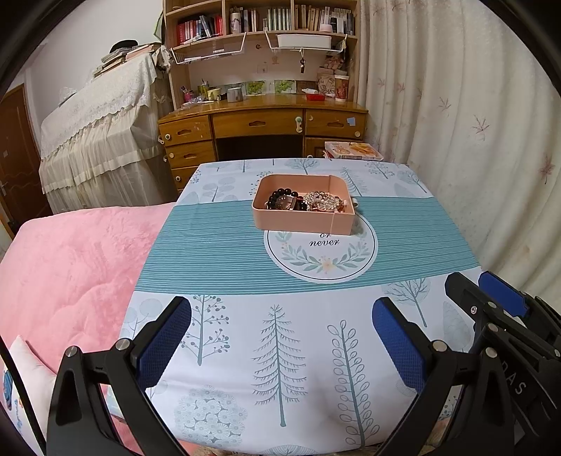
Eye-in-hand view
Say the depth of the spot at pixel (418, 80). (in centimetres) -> ~52.2 centimetres.
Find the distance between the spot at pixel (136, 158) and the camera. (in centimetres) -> ~103.0 centimetres.
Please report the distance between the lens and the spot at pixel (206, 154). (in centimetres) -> ~115.8 centimetres.
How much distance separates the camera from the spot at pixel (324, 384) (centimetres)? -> ~20.8 centimetres.
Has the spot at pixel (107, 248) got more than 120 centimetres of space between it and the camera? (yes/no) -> No.
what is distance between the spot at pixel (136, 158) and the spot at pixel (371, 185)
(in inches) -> ~49.8 inches.
